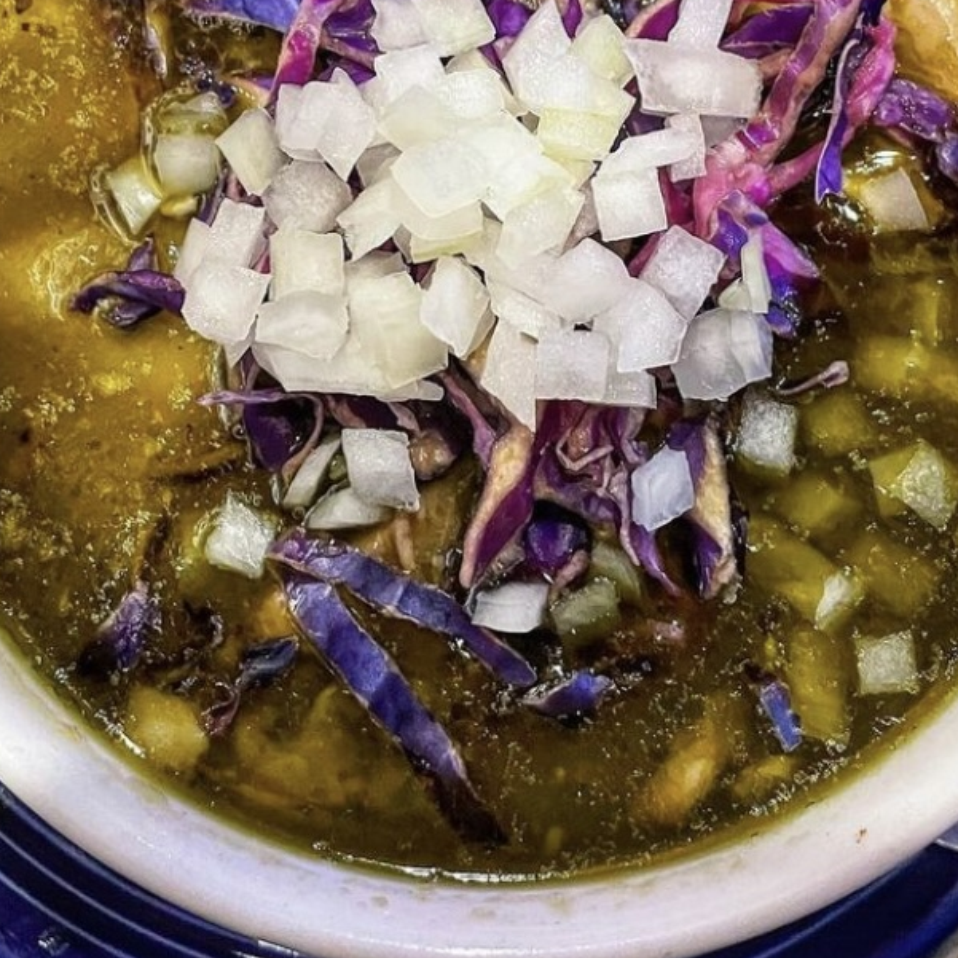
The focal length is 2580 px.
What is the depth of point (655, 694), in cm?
24.7
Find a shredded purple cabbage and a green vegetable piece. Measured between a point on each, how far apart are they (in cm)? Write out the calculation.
Shredded purple cabbage: at (388, 700), depth ≈ 24.6 cm
Green vegetable piece: at (821, 684), depth ≈ 24.7 cm
Gap in the image plane ≈ 4.1 cm
Depth gap = 24.7 − 24.6 = 0.1 cm
Total distance = √(gap in the image plane² + depth gap²) = √(4.1² + 0.1²) = 4.1 cm
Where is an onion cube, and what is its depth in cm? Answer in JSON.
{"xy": [694, 80], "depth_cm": 24.4}
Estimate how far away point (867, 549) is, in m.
0.25
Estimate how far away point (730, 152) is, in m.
0.25
